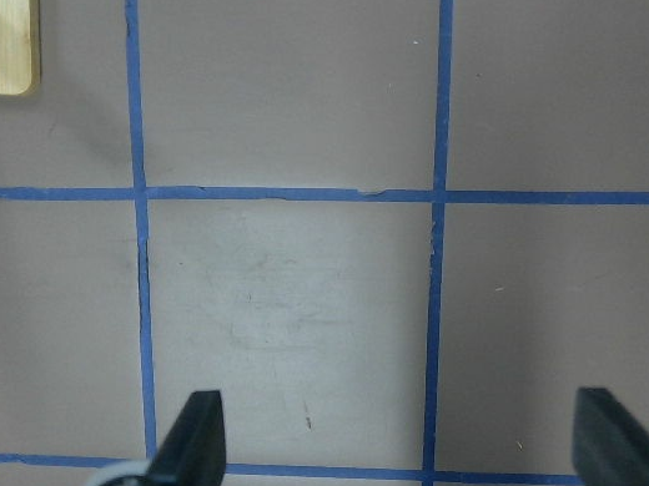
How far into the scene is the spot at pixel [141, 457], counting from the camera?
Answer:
The depth is 516 mm.
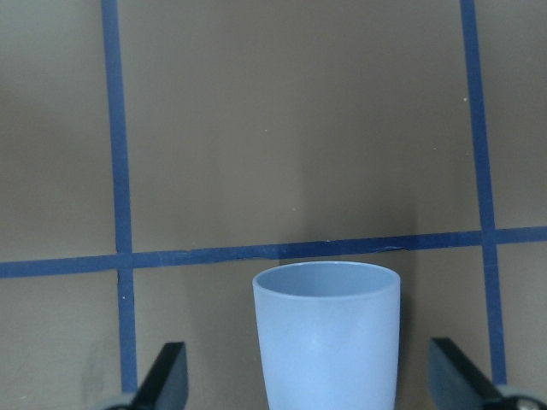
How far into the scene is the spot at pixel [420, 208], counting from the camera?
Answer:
The depth is 259 mm.
